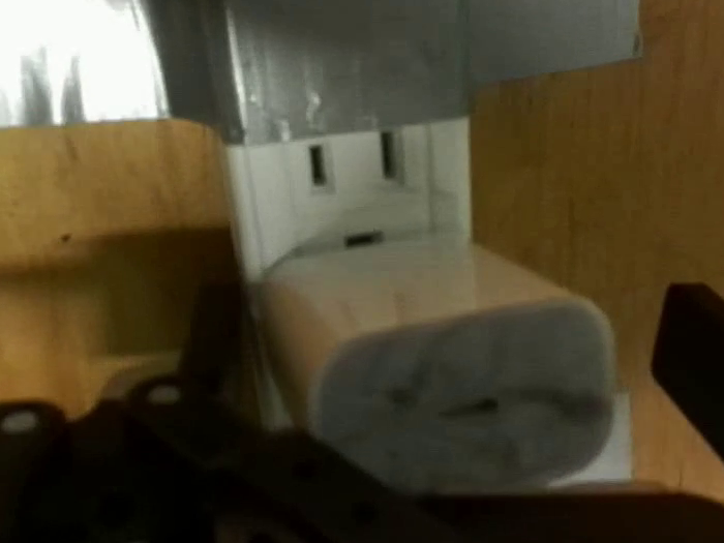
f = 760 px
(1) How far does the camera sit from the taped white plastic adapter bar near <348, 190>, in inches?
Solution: 5.3
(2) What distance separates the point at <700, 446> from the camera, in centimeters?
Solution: 21.5
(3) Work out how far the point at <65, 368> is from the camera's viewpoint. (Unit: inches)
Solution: 6.3
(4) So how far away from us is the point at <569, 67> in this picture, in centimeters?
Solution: 16.4
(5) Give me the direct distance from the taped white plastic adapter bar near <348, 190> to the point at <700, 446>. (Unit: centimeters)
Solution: 14.0
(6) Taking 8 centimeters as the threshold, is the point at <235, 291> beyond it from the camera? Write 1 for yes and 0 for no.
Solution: 1
